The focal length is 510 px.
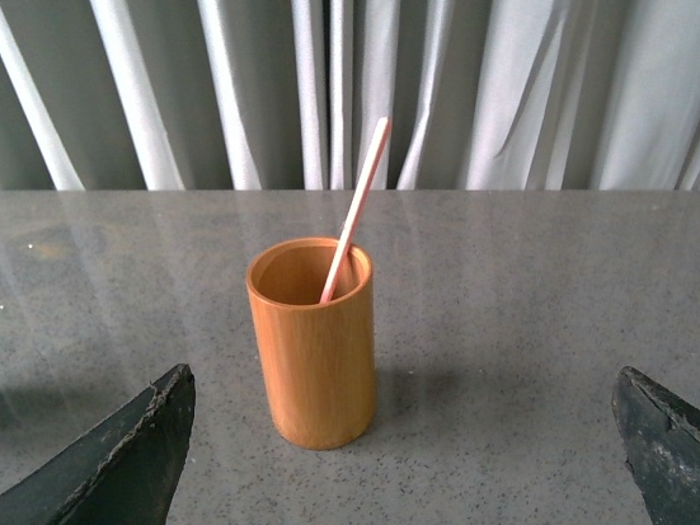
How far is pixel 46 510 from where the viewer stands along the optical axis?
0.206 feet

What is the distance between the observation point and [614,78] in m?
0.629

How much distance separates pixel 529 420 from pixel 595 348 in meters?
0.110

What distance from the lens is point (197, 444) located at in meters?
0.368

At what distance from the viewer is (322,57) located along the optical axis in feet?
2.038

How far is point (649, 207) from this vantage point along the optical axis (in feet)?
2.121

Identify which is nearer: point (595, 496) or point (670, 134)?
point (595, 496)

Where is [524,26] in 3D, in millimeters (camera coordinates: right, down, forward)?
(196, -266, 562)

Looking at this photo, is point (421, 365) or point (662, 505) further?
point (421, 365)

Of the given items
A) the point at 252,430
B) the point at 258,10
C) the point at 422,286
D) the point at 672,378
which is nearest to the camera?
the point at 252,430

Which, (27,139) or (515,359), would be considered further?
(27,139)

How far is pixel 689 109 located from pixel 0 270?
32.80 inches

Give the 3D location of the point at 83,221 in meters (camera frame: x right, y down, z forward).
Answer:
(-0.346, -0.053, 0.660)

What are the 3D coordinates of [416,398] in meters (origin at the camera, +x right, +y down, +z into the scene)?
(0.052, 0.107, 0.397)

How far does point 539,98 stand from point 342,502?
20.17 inches

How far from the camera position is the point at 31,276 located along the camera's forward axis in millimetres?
559

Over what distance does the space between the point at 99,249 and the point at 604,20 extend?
65.4 cm

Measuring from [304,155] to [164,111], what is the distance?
0.622 ft

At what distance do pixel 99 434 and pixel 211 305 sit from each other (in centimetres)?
44.0

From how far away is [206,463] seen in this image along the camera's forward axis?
354mm

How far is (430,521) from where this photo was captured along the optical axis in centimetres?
31.4

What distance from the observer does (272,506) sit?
32.7 cm

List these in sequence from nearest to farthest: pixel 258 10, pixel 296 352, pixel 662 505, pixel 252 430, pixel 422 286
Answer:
pixel 662 505 < pixel 296 352 < pixel 252 430 < pixel 422 286 < pixel 258 10
